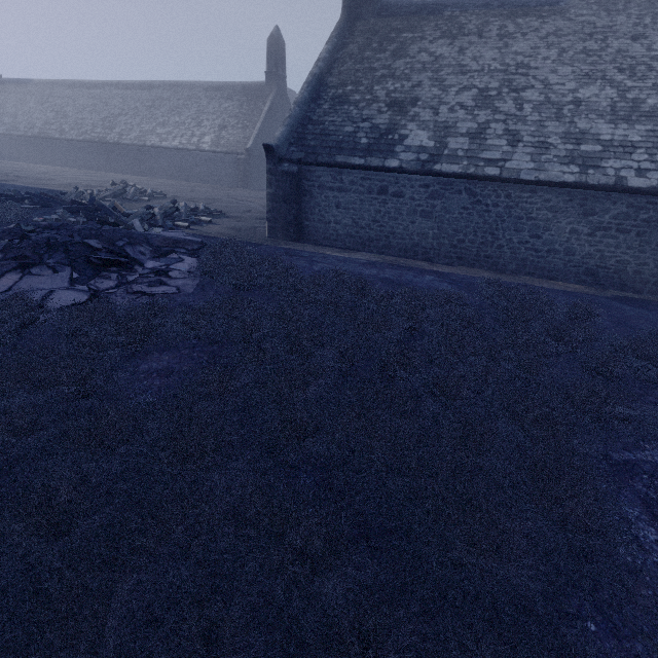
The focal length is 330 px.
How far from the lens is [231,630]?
2.11 metres

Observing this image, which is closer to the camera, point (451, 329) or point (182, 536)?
point (182, 536)

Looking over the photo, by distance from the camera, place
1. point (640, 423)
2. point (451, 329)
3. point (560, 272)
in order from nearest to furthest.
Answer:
point (640, 423)
point (451, 329)
point (560, 272)

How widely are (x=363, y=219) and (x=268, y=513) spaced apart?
10.8 meters

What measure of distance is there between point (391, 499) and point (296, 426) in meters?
1.24

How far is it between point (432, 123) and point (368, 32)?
6.10 meters

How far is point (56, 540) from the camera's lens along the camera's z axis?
8.15 feet

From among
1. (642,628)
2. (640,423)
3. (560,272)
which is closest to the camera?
(642,628)

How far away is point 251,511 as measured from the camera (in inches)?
105

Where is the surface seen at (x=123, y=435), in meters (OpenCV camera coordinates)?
(-2.05, 1.06, 3.29)

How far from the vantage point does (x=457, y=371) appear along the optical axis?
4766mm

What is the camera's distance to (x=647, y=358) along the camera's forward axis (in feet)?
18.5

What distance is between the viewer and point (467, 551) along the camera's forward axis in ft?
8.02

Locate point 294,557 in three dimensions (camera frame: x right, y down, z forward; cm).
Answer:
(-24, 160, 230)

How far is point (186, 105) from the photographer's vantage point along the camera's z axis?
32.9 metres

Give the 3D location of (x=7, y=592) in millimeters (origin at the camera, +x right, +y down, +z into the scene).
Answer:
(-2167, 1778, 2219)

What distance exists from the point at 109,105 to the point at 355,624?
49.0 metres

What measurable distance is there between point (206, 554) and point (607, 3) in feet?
64.3

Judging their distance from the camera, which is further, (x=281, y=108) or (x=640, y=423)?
(x=281, y=108)

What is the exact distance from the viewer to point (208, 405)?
3.76 metres

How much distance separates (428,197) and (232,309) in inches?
315

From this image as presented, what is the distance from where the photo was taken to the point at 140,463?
10.1 feet

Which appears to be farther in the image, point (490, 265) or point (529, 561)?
point (490, 265)
